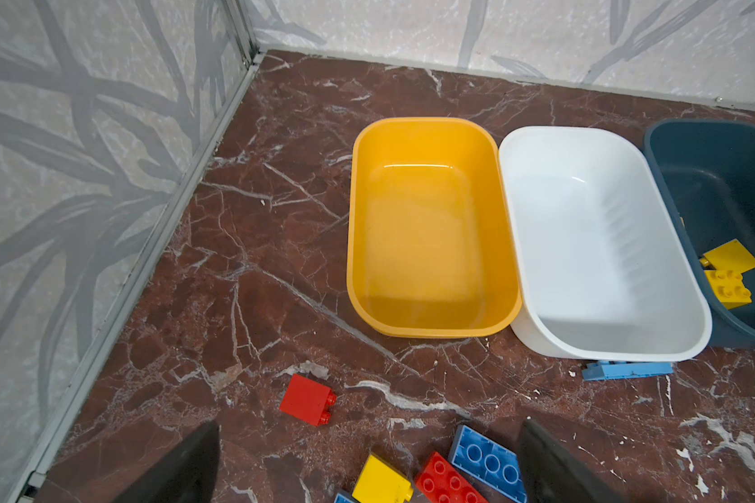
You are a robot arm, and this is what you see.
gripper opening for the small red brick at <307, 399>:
0.043 m
